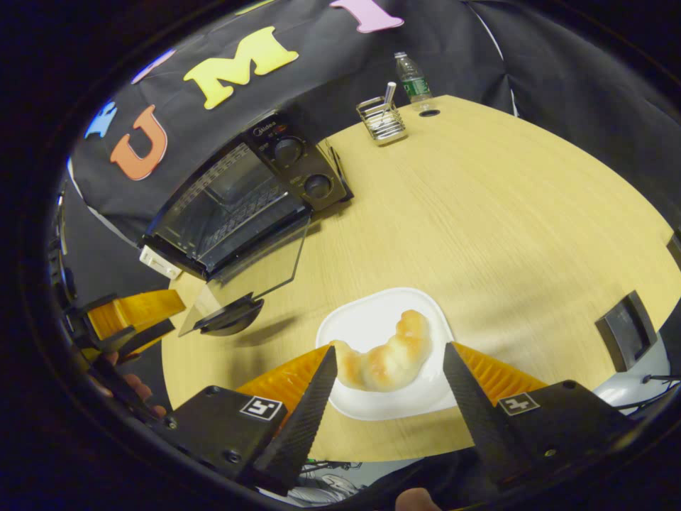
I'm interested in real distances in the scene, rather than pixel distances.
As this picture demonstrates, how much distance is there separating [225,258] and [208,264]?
1.79 inches

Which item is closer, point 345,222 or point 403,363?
point 403,363

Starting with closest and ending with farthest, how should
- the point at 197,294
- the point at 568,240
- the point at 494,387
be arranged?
the point at 494,387 → the point at 568,240 → the point at 197,294

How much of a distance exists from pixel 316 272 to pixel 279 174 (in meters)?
0.158

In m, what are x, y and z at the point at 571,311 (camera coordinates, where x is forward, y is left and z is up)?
(0.109, -0.191, -0.055)

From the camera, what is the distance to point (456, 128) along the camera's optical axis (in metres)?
0.332

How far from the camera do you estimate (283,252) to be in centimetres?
36.5

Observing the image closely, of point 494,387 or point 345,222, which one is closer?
point 494,387

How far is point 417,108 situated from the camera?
17.77 inches

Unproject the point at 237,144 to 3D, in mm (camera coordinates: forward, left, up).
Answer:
(231, 137, 155)

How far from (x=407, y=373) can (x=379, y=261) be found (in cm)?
14.2

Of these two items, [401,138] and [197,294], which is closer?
[401,138]

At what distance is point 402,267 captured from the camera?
0.233 m

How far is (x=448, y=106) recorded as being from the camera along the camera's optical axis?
41.0 centimetres

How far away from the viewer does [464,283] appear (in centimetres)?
18.6

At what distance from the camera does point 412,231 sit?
25.3 cm

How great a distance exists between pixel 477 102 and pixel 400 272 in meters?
0.900

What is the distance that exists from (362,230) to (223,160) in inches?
8.80

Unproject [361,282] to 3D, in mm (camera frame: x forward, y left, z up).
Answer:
(252, -23, -34)

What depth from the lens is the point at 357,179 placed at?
1.239 ft

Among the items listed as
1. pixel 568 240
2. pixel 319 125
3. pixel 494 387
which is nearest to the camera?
pixel 494 387

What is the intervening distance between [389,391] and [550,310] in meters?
0.162

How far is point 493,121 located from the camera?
0.294 metres
